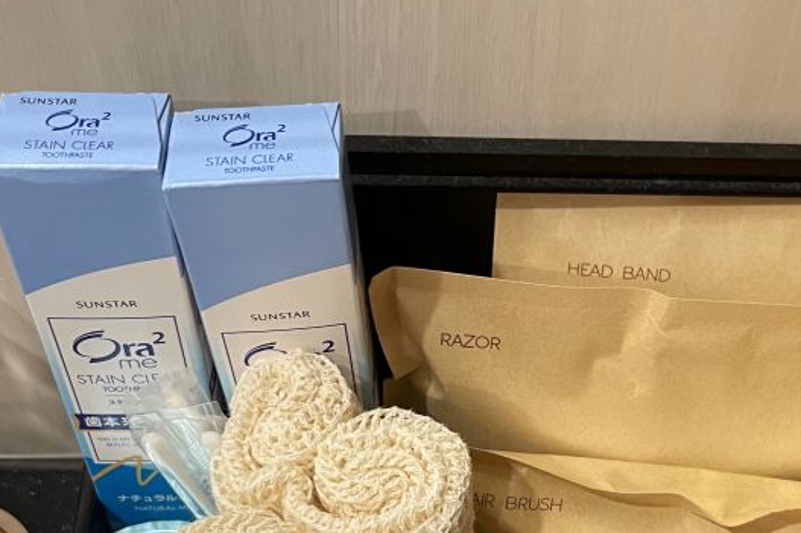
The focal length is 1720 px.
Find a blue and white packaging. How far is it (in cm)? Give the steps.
Position in the image: (98, 266)
Endpoints: (64, 93), (146, 518)
Apparent size = √((146 - 64)² + (518 - 93)²) = 433 px
Actual size ≈ 10.0 cm
Depth = focal length × actual size / apparent size = 1720 × 10.0 / 433 = 39.7 cm
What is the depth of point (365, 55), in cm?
41.5
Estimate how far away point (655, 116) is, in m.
0.435
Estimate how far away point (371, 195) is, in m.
0.435
